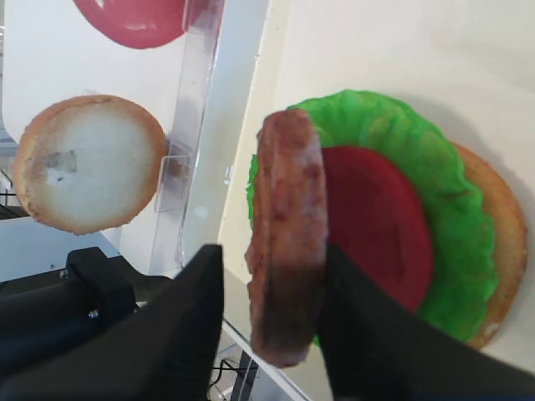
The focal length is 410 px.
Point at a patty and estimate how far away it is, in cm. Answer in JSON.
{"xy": [287, 243], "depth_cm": 11.1}
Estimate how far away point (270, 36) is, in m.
0.225
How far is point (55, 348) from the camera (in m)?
0.360
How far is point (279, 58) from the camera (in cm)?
22.2
